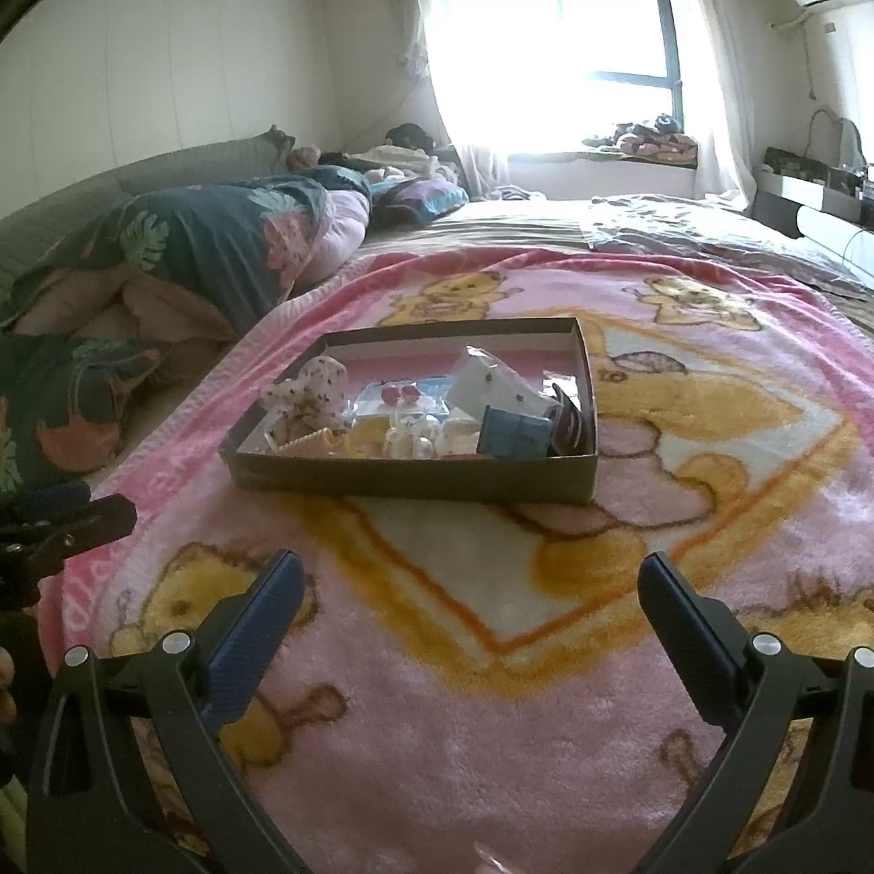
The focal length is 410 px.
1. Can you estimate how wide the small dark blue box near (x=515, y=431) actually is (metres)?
Maybe 0.03 m.
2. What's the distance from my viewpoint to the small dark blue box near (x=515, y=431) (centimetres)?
Approximately 26 cm.
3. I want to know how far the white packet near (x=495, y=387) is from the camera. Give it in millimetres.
It's about 279 mm away.
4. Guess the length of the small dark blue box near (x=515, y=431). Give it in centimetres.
4 cm or so.
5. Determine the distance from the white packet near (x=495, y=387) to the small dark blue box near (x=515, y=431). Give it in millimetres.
Around 40 mm, point to point.
